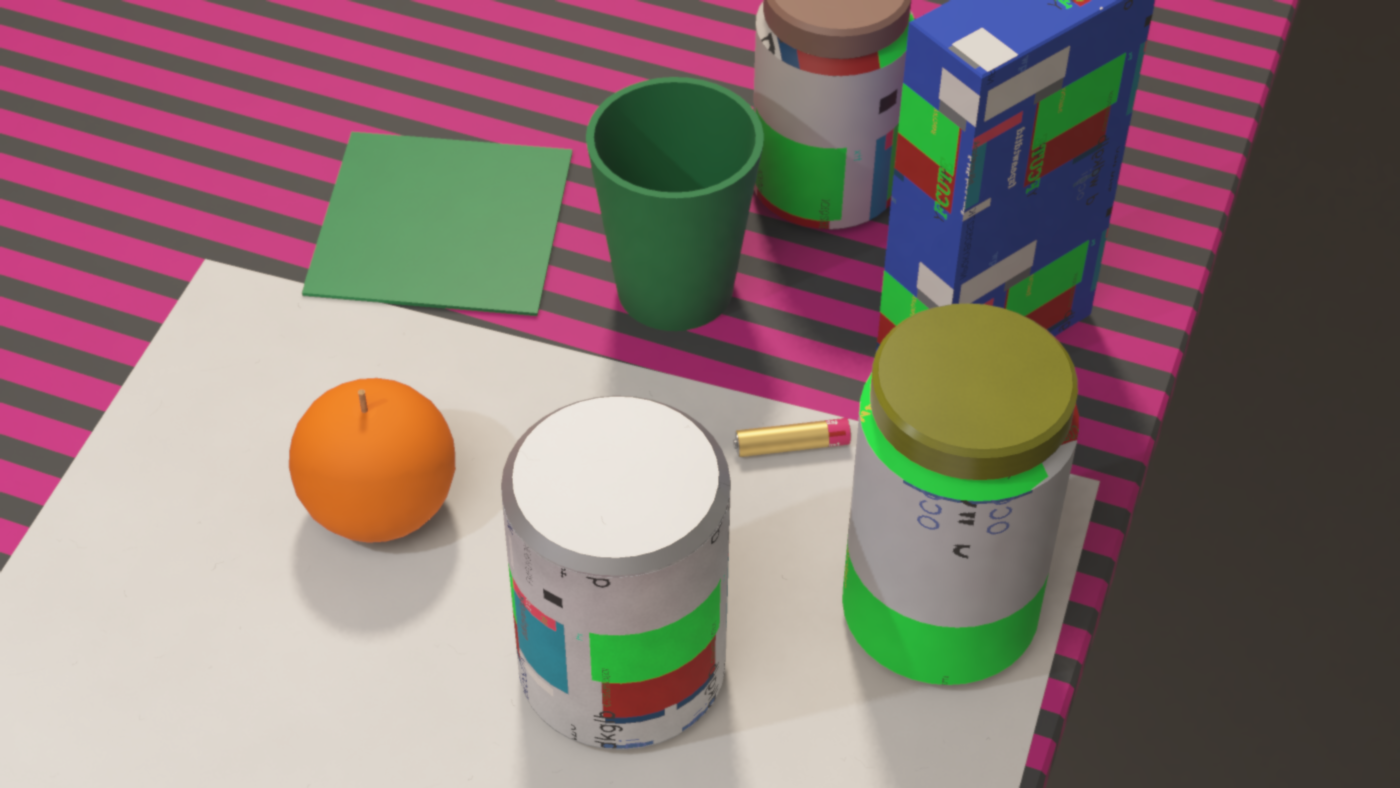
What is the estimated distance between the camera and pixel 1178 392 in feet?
6.99

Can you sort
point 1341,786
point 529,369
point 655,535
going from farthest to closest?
point 1341,786
point 529,369
point 655,535

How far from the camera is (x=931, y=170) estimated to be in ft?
2.62

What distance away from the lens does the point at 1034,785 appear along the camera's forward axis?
0.77 meters

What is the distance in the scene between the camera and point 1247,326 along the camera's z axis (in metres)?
2.19

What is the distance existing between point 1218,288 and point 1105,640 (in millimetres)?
453

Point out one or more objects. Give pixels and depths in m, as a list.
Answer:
- tile [440,224]: 0.942 m
- cup [669,231]: 0.852 m

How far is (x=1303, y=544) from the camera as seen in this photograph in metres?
2.01

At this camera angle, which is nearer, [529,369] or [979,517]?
[979,517]

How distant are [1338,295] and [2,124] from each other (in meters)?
1.55

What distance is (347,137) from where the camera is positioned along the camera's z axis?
3.215 feet

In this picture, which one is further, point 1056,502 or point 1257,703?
point 1257,703

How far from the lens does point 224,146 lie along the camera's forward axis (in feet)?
3.20

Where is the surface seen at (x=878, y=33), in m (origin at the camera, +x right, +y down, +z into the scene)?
(0.069, -0.140, 0.865)

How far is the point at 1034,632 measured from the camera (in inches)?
31.45

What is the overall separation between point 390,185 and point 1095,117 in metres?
0.31

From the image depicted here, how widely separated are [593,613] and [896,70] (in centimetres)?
28.6

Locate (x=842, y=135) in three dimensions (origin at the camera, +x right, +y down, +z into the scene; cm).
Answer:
(5.7, -10.4, 89.7)
